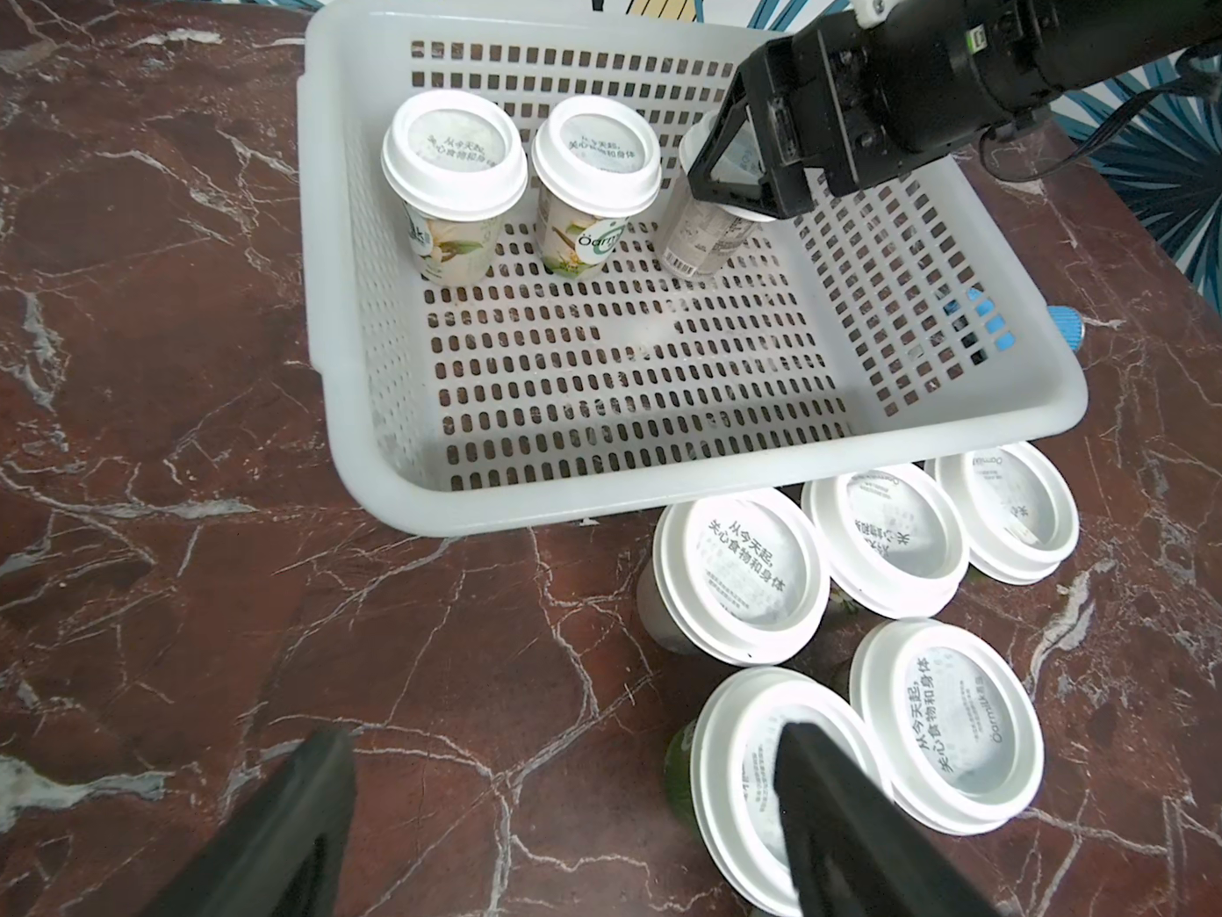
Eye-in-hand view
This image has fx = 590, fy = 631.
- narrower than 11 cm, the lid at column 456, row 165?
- Yes.
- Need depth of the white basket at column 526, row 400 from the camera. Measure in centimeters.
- 32.8 cm.
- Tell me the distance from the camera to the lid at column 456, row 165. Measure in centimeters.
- 30.2 cm.
